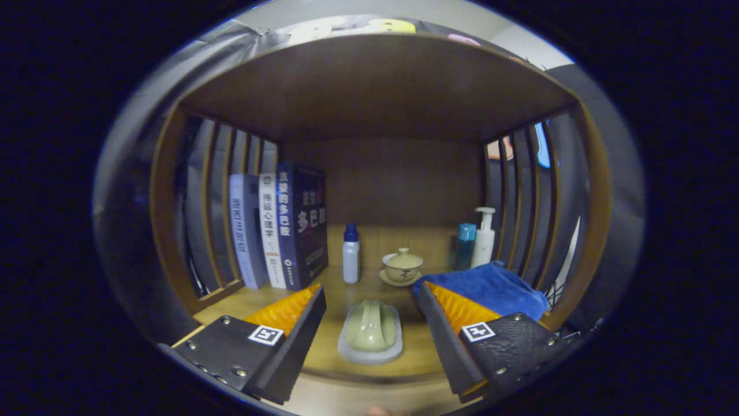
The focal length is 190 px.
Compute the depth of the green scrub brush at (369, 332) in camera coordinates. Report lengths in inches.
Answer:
The camera is 6.6 inches from the green scrub brush at (369, 332).
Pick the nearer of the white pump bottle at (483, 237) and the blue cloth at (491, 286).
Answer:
Going with the blue cloth.
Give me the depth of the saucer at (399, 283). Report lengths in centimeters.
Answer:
About 34.8 centimeters.
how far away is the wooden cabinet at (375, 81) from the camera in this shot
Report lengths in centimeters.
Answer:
It's roughly 18.5 centimeters from the lens.
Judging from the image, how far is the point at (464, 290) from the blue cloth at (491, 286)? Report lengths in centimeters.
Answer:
Around 4.9 centimeters.
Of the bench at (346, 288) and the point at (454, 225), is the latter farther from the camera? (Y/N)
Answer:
Y.
